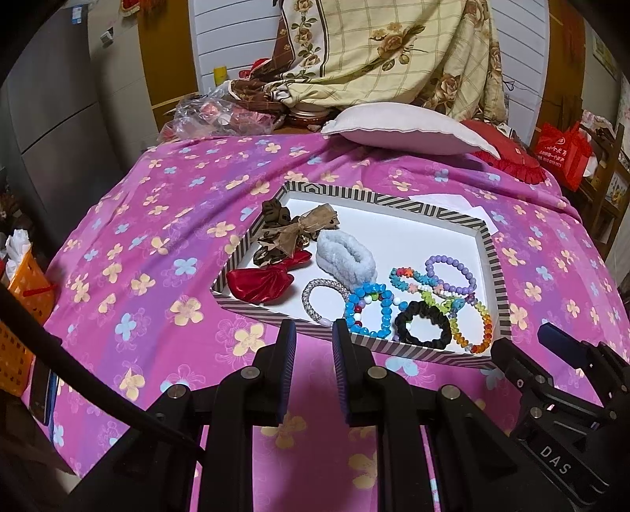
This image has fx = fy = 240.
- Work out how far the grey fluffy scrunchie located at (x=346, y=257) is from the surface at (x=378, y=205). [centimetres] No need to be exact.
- 15 cm
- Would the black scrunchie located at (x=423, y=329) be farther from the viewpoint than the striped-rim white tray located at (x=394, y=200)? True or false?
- False
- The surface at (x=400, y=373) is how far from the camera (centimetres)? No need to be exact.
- 21 cm
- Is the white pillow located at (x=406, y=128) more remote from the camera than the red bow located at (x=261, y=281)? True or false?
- True
